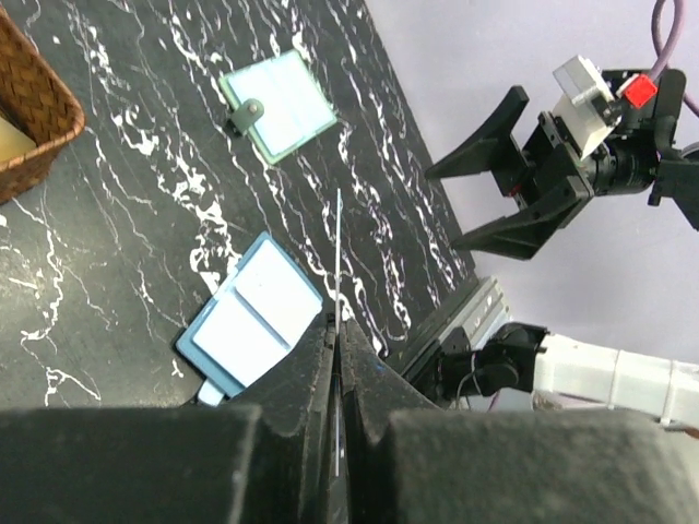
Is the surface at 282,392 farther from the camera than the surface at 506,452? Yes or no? Yes.
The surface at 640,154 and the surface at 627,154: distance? About 1.4cm.
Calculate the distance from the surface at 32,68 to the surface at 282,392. About 31.1cm.
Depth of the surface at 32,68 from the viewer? About 28.8cm.
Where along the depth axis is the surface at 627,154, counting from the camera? About 44.6cm.
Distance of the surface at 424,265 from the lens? About 72.1cm.
